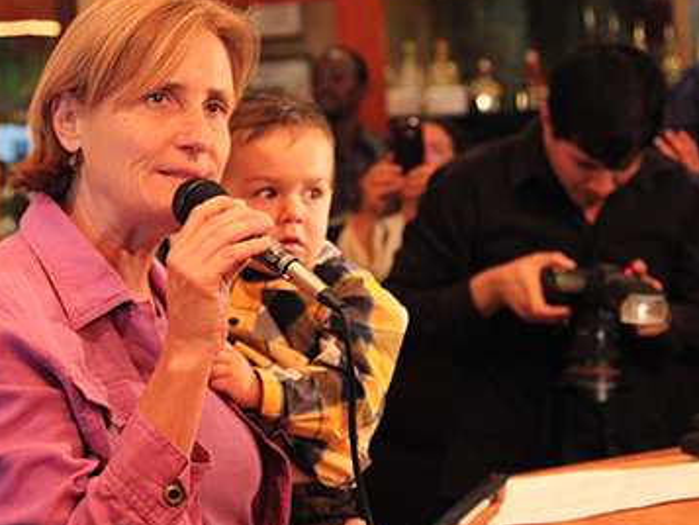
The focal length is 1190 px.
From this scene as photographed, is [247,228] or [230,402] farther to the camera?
[230,402]

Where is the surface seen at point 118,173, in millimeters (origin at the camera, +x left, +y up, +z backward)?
(271, 104, -1388)

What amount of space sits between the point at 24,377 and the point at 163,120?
1.11 ft

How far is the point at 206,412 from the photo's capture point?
60.4 inches

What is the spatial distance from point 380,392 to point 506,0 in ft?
17.5

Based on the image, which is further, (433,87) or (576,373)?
(433,87)

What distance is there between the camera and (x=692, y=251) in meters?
2.73

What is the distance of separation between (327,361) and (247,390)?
190 mm

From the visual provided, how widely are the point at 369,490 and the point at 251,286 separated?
4.48ft

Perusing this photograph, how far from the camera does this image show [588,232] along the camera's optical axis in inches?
106

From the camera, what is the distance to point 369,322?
1.90 metres

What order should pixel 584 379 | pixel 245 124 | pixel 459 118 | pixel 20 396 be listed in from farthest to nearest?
pixel 459 118 > pixel 584 379 > pixel 245 124 > pixel 20 396

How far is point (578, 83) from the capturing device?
2.51m

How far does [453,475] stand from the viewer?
104 inches

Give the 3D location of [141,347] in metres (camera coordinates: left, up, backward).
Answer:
(0.25, -0.10, -1.45)

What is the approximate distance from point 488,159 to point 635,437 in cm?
70

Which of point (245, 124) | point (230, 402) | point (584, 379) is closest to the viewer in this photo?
point (230, 402)

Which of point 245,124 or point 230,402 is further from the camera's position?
point 245,124

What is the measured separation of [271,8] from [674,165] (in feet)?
14.4

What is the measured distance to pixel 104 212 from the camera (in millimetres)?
1447

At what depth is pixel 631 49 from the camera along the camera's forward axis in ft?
8.55

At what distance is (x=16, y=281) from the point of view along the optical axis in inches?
53.1

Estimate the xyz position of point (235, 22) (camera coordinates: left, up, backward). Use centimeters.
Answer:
(14, 30, -148)
